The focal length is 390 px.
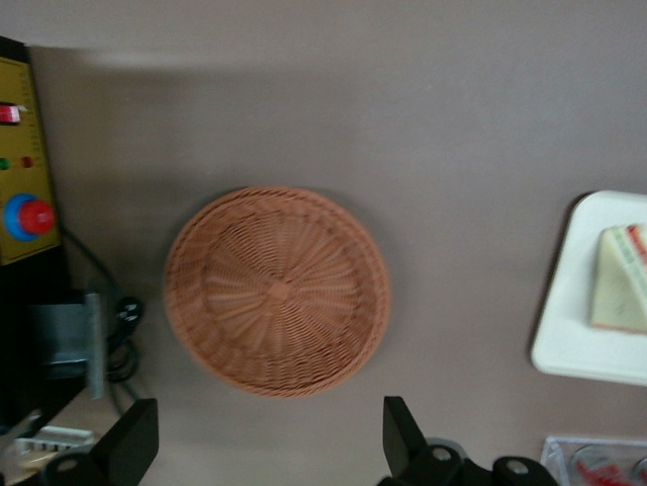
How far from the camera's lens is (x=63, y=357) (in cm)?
53.3

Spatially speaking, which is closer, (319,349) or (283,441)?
(319,349)

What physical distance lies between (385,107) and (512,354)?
396 mm

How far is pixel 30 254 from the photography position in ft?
1.599

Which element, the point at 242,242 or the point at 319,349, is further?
the point at 319,349

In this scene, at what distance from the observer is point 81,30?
0.482m

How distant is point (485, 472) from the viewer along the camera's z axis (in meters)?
0.106

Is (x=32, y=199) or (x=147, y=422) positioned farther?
(x=32, y=199)

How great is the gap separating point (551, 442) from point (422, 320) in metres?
0.297

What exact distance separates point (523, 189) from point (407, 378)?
314 millimetres

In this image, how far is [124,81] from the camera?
49.5 cm

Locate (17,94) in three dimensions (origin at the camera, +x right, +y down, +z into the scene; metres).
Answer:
(-0.364, -0.181, 0.461)

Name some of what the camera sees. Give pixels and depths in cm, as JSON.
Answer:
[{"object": "reddish-brown wicker basket", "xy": [279, 290], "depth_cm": 53.8}, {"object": "red stop button", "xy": [24, 213], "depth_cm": 46.2}, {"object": "sandwich", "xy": [622, 295], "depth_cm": 51.7}, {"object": "cream tray", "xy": [576, 325], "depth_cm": 55.5}]

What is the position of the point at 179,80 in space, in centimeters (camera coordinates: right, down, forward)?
(-18.5, -21.1, 49.2)

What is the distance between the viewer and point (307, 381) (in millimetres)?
543

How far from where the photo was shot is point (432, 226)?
52.8cm

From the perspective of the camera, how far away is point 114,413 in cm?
63.0

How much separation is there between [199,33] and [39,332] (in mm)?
432
